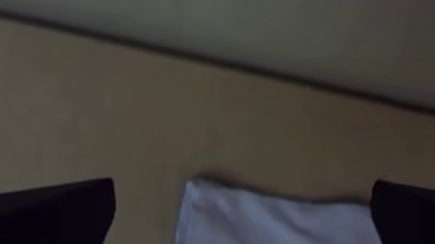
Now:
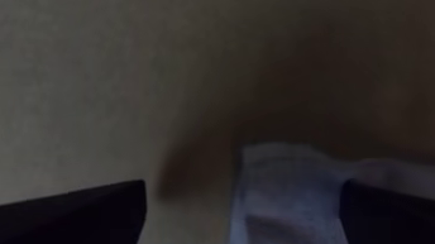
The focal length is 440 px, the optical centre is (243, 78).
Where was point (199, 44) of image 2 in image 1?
[171, 143]
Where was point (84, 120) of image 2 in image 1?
[122, 169]
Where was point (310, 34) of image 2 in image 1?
[215, 143]
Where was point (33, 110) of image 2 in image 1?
[97, 163]
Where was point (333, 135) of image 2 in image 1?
[223, 181]
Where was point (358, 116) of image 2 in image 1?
[233, 175]
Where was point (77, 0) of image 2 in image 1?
[117, 119]
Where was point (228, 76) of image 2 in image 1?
[183, 156]
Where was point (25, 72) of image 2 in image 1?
[93, 146]
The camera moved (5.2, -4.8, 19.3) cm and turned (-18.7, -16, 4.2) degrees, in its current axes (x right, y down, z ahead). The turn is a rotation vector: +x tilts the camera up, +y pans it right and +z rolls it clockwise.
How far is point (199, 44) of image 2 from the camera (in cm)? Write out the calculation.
In image 1: (171, 143)
Lens distortion: small
With the camera's turn undone = (171, 143) rotated by (18.7, 16, -4.2) degrees = (295, -2)
Shift in x = 295 - 199 = 96 px
Pixels from centre = 295 - 243 = 52 px
Depth = (focal length × move right - pixels from centre × move ahead) / shift = (440 × 5.2 - 52 × 19.3) / 96 = (2288 - 1003.6) / 96 = 1284.4 / 96 = 13.4 cm
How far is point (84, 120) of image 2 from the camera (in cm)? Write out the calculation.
In image 1: (122, 169)
Lens distortion: too large to triangulate
Estimated depth ≈ 12.7 cm
